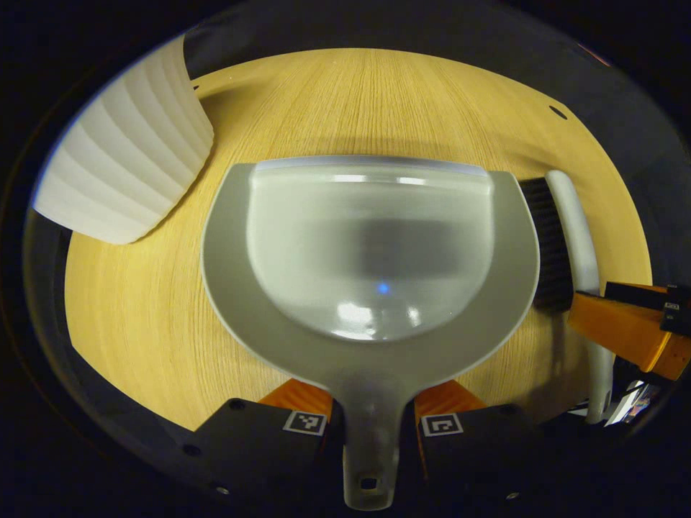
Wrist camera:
Looking at this photo, is the spot at (443, 408) farther from the camera than the spot at (242, 270)? Answer in JSON. -> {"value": false}
Locate the grey dustpan and estimate the distance from the camera (mm). Answer in JSON. -> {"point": [371, 245], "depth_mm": 152}
what is distance of the spot at (382, 312) to the camera
Report lengths in mm. Answer in JSON. -> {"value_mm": 143}
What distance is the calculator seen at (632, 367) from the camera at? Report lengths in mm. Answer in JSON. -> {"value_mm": null}
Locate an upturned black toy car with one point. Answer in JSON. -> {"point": null}
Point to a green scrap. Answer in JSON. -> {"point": null}
